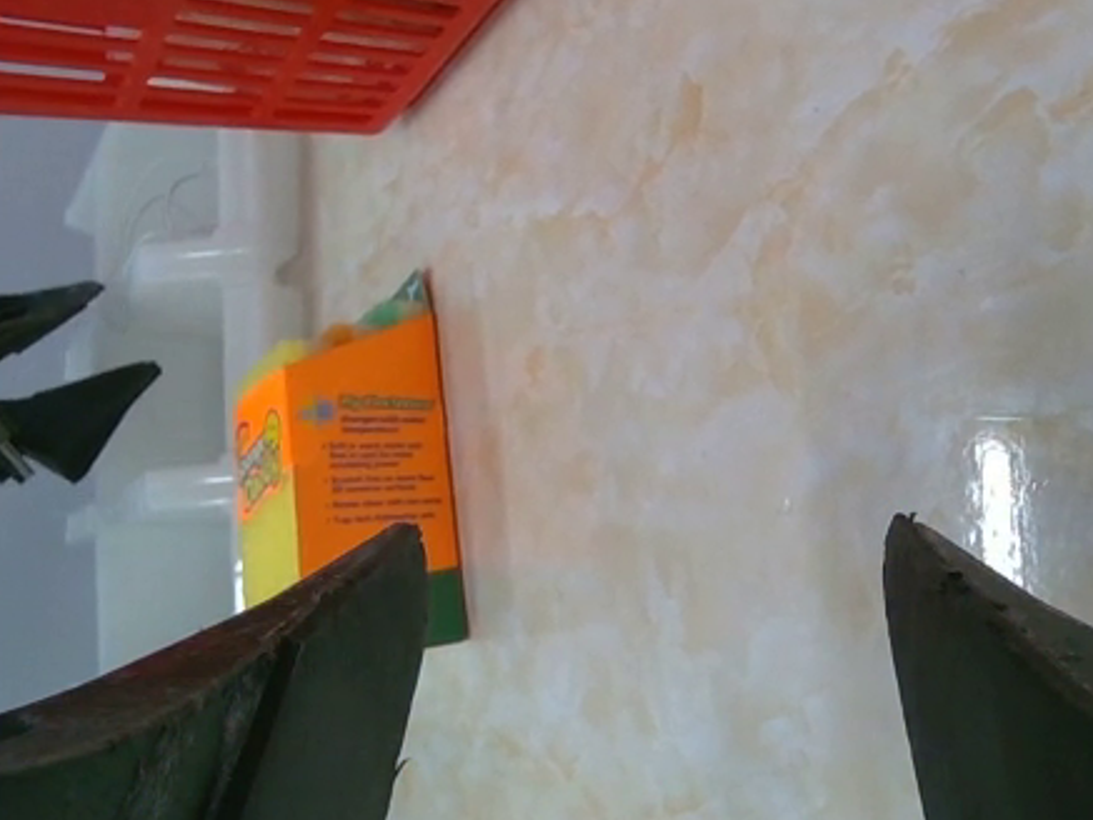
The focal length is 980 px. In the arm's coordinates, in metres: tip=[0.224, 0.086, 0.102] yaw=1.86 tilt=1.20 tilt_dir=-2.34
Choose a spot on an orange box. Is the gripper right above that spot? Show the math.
Orange box: pixel (341, 448)
Spot straight below the gripper: (1009, 525)
Gap right in the image ≈ -0.257 m
Gap up in the image ≈ 0.022 m
Image right, in the arm's axes = (cos(yaw), sin(yaw)) = (cos(1.86), sin(1.86)) = (-0.285, 0.958)
Image up, in the arm's axes = (-sin(yaw), cos(yaw)) = (-0.958, -0.285)
Move = gap right × image right + gap up × image up = -0.257 × (-0.285, 0.958) + 0.022 × (-0.958, -0.285) = (0.052, -0.252) m
New position = tip + move = (0.224, 0.086) + (0.052, -0.252) = (0.276, -0.166) m
Length of the move = √(0.052² + (-0.252)²) = 0.257 m
Lined up (within 0.02 m)? 0.257 ≥ 0.02, so no
